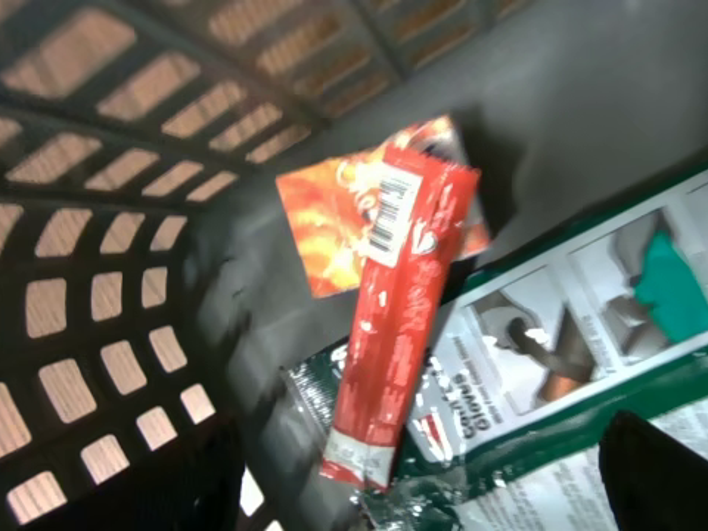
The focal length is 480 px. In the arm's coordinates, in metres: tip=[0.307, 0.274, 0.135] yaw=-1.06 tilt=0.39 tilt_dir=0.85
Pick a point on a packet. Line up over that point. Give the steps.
Packet: pixel (428, 185)
Where the gripper would land: (451, 326)
Gap right in the picture ≈ -0.007 m
Gap up in the picture ≈ 0.055 m
Picture right, in the arm's axes = (cos(yaw), sin(yaw)) = (cos(-1.06), sin(-1.06)) = (0.489, -0.872)
Picture up, in the arm's axes = (-sin(yaw), cos(yaw)) = (0.872, 0.489)
Move = gap right × picture right + gap up × picture up = -0.007 × (0.489, -0.872) + 0.055 × (0.872, 0.489) = (0.045, 0.033) m
Goal = tip + move = (0.307, 0.274) + (0.045, 0.033) = (0.352, 0.307) m
Distance to move = √(0.045² + 0.033²) = 0.056 m
Lined up to begin with (within 0.02 m)? 0.056 ≥ 0.02, so no
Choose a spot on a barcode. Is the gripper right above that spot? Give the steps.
Barcode: pixel (398, 189)
Where the gripper would land: (451, 326)
Gap right in the picture ≈ -0.017 m
Gap up in the picture ≈ 0.053 m
Picture right, in the arm's axes = (cos(yaw), sin(yaw)) = (cos(-1.06), sin(-1.06)) = (0.489, -0.872)
Picture up, in the arm's axes = (-sin(yaw), cos(yaw)) = (0.872, 0.489)
Move = gap right × picture right + gap up × picture up = -0.017 × (0.489, -0.872) + 0.053 × (0.872, 0.489) = (0.038, 0.041) m
Goal = tip + move = (0.307, 0.274) + (0.038, 0.041) = (0.345, 0.315) m
Distance to move = √(0.038² + 0.041²) = 0.056 m
Lined up (within 0.02 m)? 0.056 ≥ 0.02, so no
